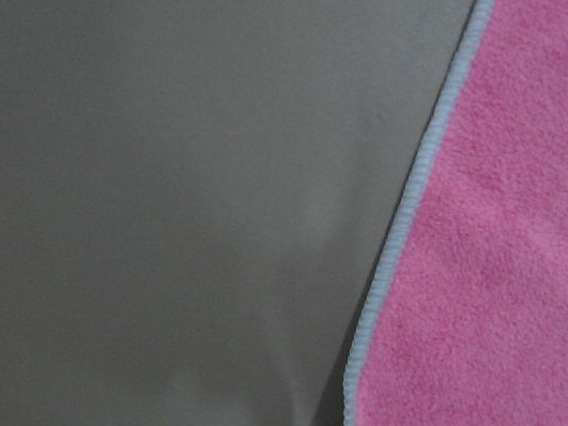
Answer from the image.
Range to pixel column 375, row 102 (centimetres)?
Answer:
Looks like 17.3 centimetres.
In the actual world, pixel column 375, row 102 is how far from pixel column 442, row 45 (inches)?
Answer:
It's about 1.3 inches.
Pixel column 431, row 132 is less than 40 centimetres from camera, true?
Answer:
yep
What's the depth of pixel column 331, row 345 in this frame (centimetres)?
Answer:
Roughly 17.1 centimetres from the viewpoint.
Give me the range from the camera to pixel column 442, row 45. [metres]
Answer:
The camera is 0.177 metres from pixel column 442, row 45.
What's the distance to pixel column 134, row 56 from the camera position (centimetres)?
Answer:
16.0 centimetres, roughly.
